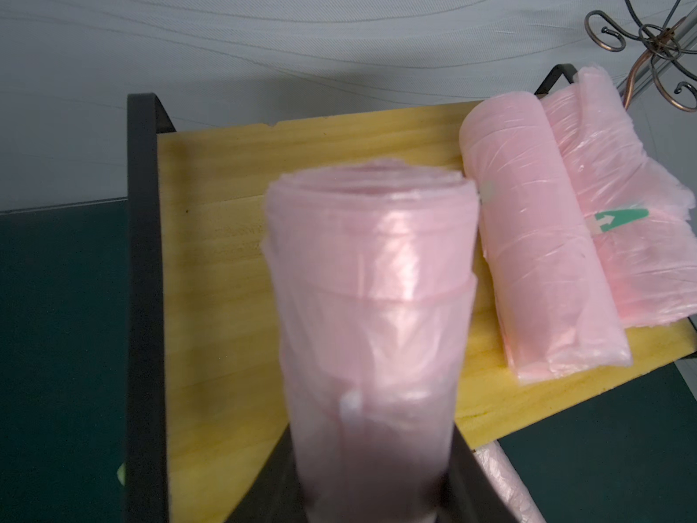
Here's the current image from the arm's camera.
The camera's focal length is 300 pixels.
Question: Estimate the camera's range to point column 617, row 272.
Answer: About 5.5 inches

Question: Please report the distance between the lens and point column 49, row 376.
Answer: About 17.6 inches

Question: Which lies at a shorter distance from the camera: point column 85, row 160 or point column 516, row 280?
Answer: Point column 516, row 280

